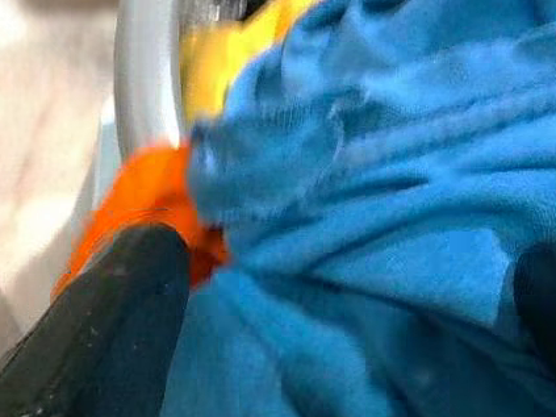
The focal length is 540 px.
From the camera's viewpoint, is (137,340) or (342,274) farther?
(342,274)

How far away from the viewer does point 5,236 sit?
26.20 inches

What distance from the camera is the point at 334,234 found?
0.346 feet

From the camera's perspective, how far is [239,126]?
0.115 metres

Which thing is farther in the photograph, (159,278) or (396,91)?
(396,91)

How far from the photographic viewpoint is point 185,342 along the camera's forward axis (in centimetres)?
11.2

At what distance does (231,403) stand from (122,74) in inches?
3.60

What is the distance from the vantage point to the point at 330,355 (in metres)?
0.101

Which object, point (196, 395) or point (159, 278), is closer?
point (159, 278)

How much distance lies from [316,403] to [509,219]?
5.2 centimetres

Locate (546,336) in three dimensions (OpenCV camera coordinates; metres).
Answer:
(0.046, 0.022, 0.086)

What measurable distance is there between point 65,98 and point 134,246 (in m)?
0.714

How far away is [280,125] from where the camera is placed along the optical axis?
111mm

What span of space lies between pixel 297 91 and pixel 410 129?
35mm

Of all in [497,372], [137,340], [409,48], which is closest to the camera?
[137,340]

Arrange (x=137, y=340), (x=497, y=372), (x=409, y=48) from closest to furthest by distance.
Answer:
(x=137, y=340) → (x=497, y=372) → (x=409, y=48)

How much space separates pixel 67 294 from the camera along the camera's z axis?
7.6 cm

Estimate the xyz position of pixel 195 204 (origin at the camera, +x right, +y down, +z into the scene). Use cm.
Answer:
(-1.8, -0.1, 11.9)

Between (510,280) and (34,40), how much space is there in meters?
0.786

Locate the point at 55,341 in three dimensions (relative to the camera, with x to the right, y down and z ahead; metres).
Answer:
(-0.027, 0.016, 0.066)

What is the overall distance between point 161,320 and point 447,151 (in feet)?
0.211

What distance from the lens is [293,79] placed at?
13.6cm

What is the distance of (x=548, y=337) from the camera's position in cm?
8.6
